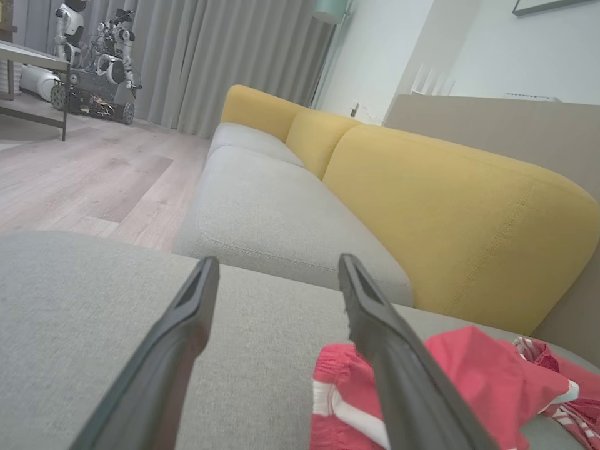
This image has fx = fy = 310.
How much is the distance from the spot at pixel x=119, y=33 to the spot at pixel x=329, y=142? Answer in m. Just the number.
2.4
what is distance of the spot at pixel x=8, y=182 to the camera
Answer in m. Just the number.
1.1
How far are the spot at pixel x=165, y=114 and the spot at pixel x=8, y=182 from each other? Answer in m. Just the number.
2.5
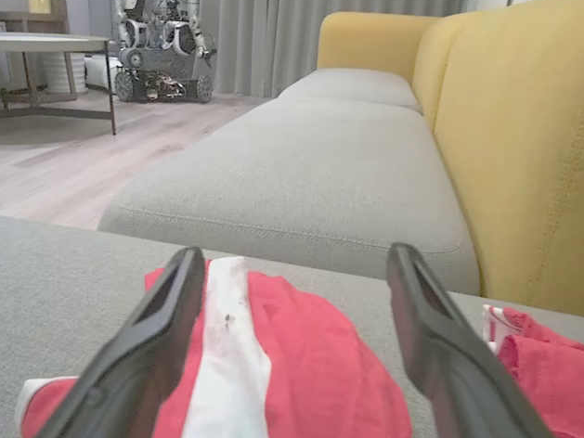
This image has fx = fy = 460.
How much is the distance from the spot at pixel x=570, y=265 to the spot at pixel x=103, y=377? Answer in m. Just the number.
0.6
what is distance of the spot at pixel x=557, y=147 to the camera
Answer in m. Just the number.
0.5
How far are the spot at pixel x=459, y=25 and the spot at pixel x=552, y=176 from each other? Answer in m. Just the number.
1.2
